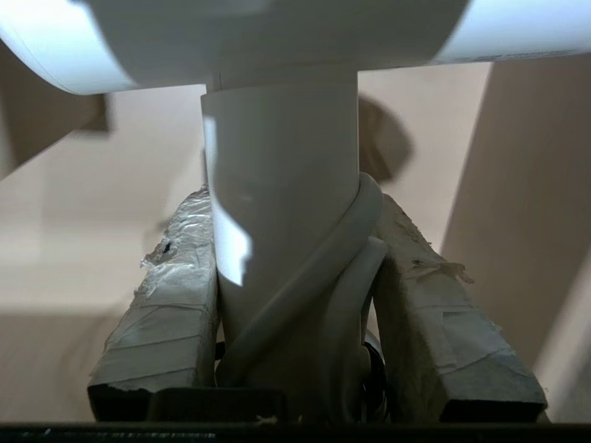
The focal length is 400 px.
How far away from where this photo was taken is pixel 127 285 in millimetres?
274

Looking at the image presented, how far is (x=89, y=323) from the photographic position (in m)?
0.28

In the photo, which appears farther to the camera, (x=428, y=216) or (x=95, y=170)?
(x=428, y=216)

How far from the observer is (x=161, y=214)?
0.25 m

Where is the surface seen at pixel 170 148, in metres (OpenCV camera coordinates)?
(-0.076, -0.044, 0.235)

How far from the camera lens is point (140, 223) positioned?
25.2 centimetres

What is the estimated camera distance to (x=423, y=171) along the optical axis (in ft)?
0.91

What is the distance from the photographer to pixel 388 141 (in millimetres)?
258

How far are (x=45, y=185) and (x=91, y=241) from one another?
45 mm

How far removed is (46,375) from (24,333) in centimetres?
3.5

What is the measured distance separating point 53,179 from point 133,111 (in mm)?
67

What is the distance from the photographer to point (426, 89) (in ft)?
0.81

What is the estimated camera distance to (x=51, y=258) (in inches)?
9.99

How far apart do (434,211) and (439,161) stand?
0.132 ft

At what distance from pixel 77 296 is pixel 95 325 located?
0.03 meters

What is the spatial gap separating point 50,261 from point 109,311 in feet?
0.18

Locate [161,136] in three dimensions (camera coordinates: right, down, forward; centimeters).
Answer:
(-8.0, -5.1, 23.1)

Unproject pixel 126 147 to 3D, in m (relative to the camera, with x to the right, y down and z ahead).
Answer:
(-0.102, -0.044, 0.231)

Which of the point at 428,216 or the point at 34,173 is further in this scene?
the point at 428,216

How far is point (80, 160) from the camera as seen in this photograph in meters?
0.23
